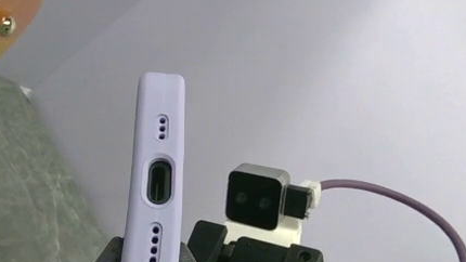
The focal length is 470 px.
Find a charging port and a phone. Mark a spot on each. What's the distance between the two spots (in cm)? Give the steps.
Charging port: pixel (159, 168), depth ≈ 10.9 cm
Phone: pixel (150, 259), depth ≈ 9.9 cm
Difference in the image plane ≈ 2.0 cm
Depth difference = 10.9 − 9.9 = 1.0 cm
Straight-line distance = √(difference in the image plane² + depth difference²) = √(2.0² + 1.0²) = 2.2 cm
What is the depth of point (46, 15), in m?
0.78
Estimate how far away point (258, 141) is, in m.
0.83
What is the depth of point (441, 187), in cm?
74.8
